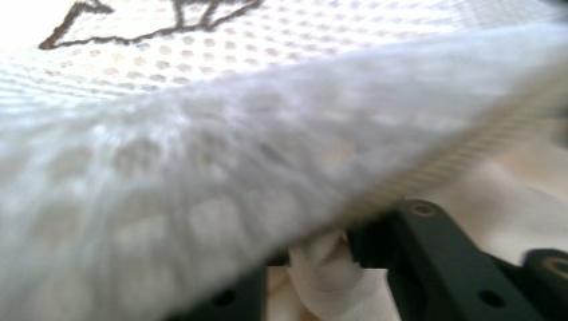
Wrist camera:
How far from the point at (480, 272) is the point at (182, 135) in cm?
8.5

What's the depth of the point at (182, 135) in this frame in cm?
9.4

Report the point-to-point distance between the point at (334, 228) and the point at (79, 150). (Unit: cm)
8.4

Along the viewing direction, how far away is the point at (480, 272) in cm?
5.0

